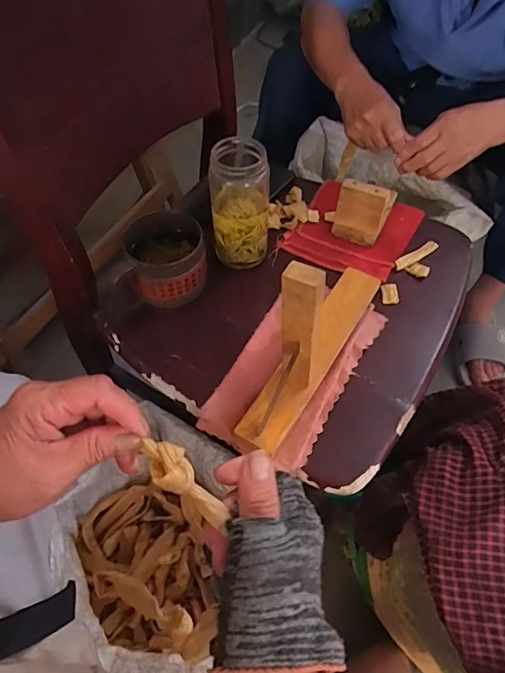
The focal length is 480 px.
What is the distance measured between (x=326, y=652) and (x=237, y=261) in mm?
464

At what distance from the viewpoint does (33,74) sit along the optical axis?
602mm

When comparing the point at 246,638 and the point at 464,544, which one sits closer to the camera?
the point at 246,638

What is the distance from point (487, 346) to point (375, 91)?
0.594 metres

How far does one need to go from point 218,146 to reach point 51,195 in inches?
22.29

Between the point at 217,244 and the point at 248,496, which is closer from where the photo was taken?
the point at 248,496

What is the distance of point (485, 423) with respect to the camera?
57.8 cm

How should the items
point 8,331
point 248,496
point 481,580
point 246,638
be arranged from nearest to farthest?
point 246,638 < point 248,496 < point 481,580 < point 8,331

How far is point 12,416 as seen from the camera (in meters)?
0.271

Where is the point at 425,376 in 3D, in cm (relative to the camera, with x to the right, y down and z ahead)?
(19.5, 4.5, 53.6)

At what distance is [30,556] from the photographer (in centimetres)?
46.6

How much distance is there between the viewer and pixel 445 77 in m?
0.942

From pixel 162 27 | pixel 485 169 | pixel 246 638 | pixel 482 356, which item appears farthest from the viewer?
pixel 485 169

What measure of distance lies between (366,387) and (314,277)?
19.8cm

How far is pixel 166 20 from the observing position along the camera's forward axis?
1.779 ft

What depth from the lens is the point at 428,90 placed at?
3.362 ft

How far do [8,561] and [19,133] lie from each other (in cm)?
62.6

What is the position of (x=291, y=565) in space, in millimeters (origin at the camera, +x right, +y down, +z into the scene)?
(20, 117, 241)

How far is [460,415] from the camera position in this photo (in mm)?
636

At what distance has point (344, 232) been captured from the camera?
2.145 ft

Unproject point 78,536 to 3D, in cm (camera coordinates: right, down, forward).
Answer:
(-23.5, 27.0, 64.2)

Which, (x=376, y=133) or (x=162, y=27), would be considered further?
(x=376, y=133)

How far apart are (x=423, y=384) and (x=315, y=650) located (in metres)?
0.354
